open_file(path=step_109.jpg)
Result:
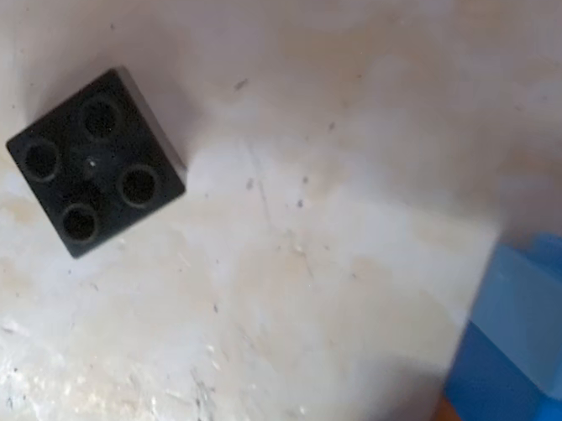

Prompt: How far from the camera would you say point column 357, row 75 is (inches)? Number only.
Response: 5.8

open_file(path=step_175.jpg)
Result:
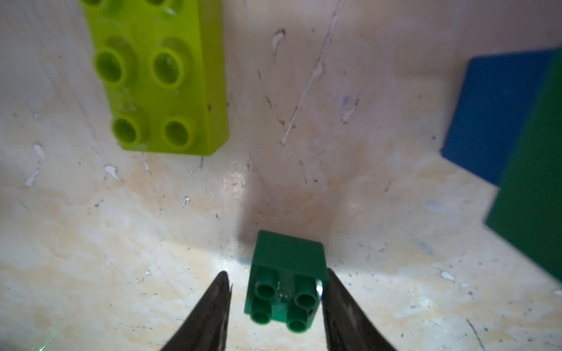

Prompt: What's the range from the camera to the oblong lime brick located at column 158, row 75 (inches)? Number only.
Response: 2.1

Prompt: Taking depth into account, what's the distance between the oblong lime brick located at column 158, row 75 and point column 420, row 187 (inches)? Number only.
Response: 3.9

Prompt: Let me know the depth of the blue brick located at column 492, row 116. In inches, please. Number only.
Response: 2.1

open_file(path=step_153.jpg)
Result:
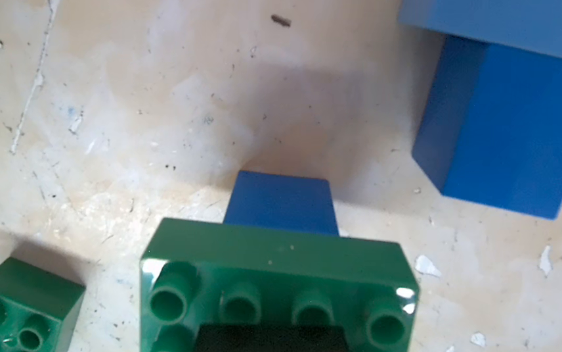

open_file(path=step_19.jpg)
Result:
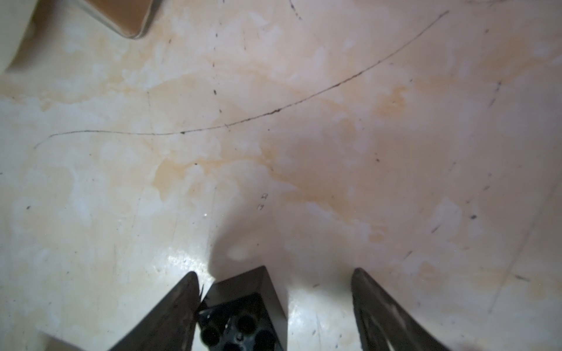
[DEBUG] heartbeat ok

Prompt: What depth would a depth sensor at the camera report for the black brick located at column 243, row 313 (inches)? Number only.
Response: 3.1

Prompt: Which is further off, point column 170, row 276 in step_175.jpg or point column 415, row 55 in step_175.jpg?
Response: point column 170, row 276 in step_175.jpg

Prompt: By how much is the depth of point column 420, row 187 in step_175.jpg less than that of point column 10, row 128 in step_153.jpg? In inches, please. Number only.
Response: 2.9

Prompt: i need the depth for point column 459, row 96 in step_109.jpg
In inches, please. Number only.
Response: 6.0

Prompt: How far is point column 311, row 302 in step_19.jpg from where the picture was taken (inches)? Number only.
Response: 3.9

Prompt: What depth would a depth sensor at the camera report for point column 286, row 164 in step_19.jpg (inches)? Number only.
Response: 3.8

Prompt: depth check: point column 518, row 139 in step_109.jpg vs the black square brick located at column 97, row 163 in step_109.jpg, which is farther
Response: point column 518, row 139 in step_109.jpg

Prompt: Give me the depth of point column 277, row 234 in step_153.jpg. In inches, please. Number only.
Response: 4.3

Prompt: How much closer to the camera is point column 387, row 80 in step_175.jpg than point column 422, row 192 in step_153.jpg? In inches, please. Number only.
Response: 3.5

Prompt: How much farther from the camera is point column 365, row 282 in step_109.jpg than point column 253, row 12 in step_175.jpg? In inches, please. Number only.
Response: 3.8

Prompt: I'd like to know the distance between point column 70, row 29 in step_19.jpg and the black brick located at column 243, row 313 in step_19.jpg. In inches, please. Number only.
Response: 6.1

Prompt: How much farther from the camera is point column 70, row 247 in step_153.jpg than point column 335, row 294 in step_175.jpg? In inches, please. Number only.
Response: 3.5

